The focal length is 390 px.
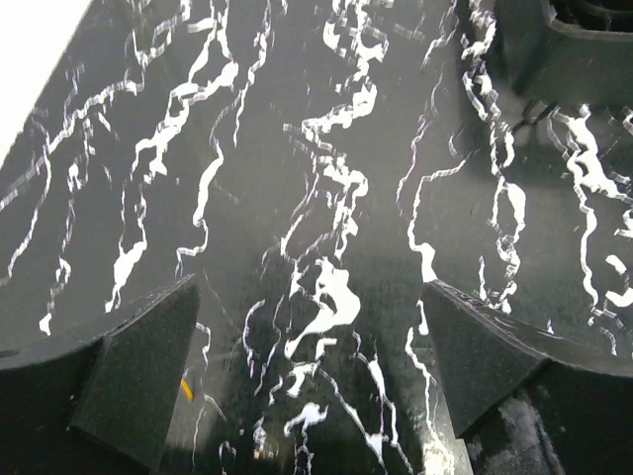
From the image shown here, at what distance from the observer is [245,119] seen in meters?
0.27

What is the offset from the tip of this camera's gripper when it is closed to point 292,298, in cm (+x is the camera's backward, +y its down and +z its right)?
(-6.7, 1.3, -1.2)

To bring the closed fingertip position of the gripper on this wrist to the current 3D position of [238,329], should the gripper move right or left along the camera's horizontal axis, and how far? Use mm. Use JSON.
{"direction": "left", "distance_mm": 41}

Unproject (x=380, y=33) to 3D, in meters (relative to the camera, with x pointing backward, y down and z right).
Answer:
(-0.309, -0.168, 0.050)

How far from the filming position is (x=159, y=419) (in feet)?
0.36

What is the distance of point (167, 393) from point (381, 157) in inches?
7.62

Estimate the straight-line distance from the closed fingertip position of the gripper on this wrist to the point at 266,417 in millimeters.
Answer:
82

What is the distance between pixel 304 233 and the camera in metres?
0.23

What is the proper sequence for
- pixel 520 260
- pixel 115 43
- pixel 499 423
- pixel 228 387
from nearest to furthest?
pixel 499 423, pixel 228 387, pixel 520 260, pixel 115 43

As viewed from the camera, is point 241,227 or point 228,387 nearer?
point 228,387

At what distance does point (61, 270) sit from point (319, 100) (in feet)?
0.66

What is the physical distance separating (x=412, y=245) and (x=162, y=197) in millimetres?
160

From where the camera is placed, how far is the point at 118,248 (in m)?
0.23

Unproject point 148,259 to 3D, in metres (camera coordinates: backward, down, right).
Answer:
(-0.228, 0.011, -0.100)

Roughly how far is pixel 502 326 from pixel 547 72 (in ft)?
0.64

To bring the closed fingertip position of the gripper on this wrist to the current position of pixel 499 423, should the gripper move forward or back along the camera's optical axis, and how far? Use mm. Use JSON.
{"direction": "back", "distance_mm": 58}

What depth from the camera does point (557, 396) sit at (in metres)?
0.07

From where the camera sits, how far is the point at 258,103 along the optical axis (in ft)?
0.92

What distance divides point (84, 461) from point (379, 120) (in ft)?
0.82

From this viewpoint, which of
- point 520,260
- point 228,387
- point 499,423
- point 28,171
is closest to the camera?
point 499,423

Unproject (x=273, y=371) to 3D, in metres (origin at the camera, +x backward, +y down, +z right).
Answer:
(-0.199, 0.068, -0.023)

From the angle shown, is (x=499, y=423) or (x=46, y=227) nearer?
(x=499, y=423)

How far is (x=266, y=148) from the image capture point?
0.26 meters

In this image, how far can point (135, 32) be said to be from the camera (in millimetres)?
318

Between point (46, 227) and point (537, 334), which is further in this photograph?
point (46, 227)

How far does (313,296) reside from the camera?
21.6 cm

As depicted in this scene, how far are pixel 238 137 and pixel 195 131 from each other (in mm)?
32
